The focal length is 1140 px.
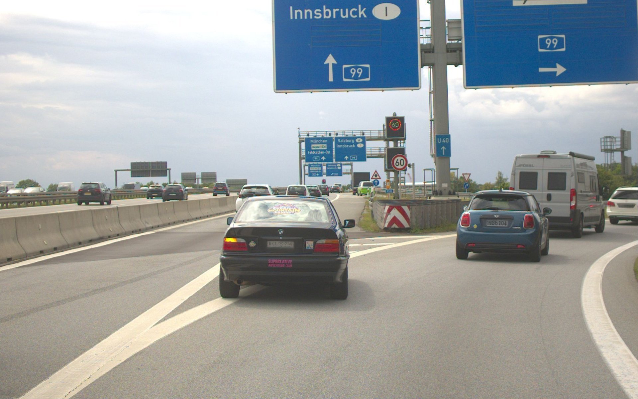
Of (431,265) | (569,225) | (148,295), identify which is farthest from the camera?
(569,225)

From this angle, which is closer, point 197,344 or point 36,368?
point 36,368

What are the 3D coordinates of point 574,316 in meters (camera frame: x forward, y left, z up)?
(13.57, -3.07, -1.43)

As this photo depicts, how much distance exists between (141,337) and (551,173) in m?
24.1

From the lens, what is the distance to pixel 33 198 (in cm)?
7297

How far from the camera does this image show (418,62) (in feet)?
146

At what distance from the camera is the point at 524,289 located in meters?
17.2

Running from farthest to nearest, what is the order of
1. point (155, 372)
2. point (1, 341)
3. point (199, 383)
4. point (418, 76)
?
point (418, 76) → point (1, 341) → point (155, 372) → point (199, 383)

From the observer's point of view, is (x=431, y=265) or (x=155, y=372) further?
(x=431, y=265)

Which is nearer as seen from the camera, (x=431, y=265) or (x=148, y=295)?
(x=148, y=295)

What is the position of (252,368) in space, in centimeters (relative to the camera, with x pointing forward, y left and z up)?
(937, 53, -141)

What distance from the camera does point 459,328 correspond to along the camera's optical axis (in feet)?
39.6

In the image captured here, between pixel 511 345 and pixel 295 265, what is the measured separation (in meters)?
3.57

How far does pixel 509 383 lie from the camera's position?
8.76m

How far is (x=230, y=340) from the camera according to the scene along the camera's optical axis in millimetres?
11204

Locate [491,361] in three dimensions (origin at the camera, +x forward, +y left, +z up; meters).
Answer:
(9.95, -1.53, -1.44)

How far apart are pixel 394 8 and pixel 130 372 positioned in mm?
36684

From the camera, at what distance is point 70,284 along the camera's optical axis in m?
17.0

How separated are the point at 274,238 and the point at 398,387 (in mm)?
5500

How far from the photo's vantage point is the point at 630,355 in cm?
1029

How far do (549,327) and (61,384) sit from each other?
5.78m

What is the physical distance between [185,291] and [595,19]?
106ft

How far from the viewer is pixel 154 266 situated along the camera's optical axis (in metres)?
20.7
